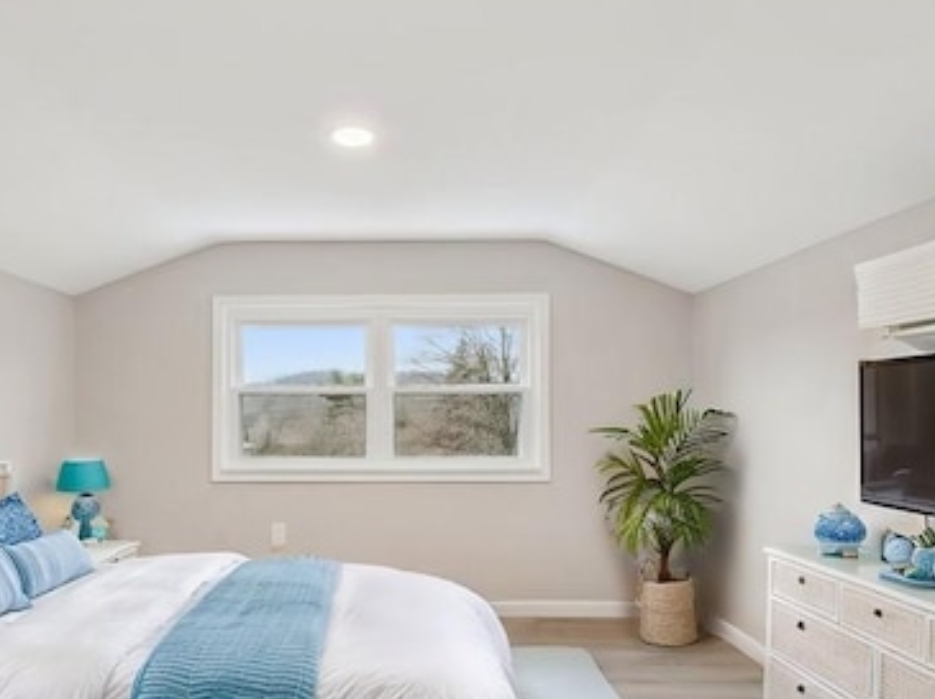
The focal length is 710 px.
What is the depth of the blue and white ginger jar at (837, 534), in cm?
277.9
